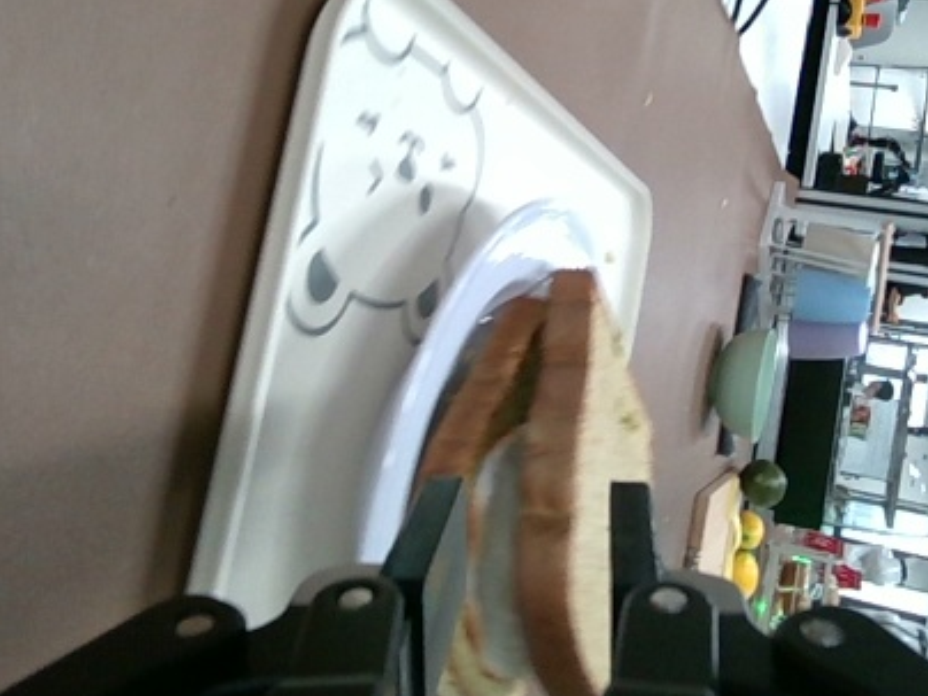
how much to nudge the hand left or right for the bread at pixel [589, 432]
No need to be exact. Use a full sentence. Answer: The TCP must translate sideways to align with the bread at pixel [589, 432], by 1 centimetre to the right.
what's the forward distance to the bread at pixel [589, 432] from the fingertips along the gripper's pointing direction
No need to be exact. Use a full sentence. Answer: Along the tool axis, the bread at pixel [589, 432] sits beyond the tool tip by 13 centimetres.
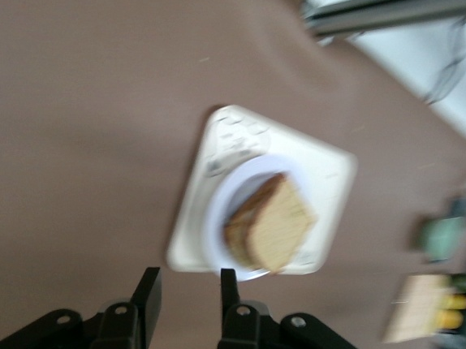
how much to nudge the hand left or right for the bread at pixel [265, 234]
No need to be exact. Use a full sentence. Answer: The TCP must translate sideways to align with the bread at pixel [265, 234], by 10 centimetres to the right.
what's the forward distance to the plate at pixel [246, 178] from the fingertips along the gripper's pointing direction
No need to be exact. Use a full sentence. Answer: Along the tool axis, the plate at pixel [246, 178] sits beyond the tool tip by 38 centimetres.
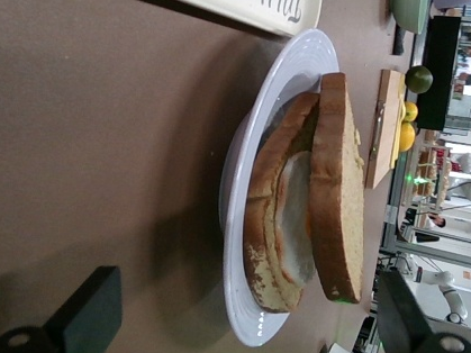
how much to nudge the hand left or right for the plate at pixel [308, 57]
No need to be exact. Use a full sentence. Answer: The TCP must translate sideways to align with the plate at pixel [308, 57], by 3 centimetres to the right.
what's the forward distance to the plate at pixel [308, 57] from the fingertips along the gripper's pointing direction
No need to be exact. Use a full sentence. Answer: Along the tool axis, the plate at pixel [308, 57] sits beyond the tool tip by 14 centimetres.
